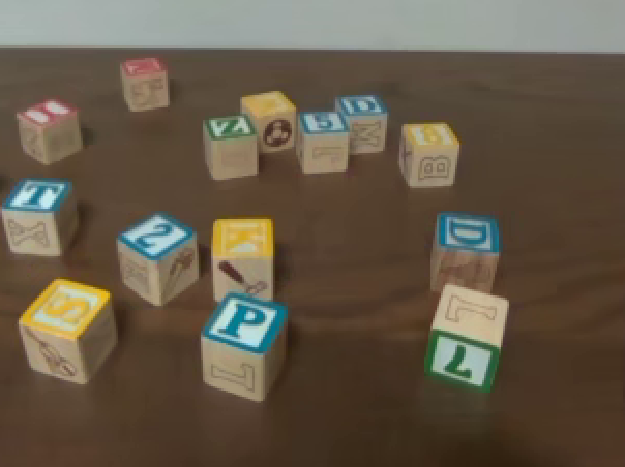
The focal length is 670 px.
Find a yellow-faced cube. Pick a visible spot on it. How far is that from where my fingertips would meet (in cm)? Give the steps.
Where the fingertips would meet: pixel (284, 396), depth ≈ 9.5 cm
Yellow-faced cube: pixel (427, 151), depth ≈ 42.5 cm
Forward = object depth − fingertip depth = 42.5 − 9.5 = 33.0 cm
Right of the fingertips ≈ 9.0 cm
Down from the fingertips ≈ -3.4 cm
Total distance = √(forward² + right² + down²) = √(33.0² + 9.0² + (-3.4)²) = 34.4 cm
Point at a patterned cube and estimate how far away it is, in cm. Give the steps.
Position in the image: (156, 246)
Edges: (136, 224), (181, 291)
Span in pixels = √((181 − 136)² + (291 − 224)²) = 81 px
Actual span ≈ 4.1 cm
Distance from the camera = focal length × actual span / span in pixels = 670 × 4.1 / 81 = 33.9 cm
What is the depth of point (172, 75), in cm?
57.7
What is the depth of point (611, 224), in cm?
41.0
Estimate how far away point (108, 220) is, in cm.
40.1
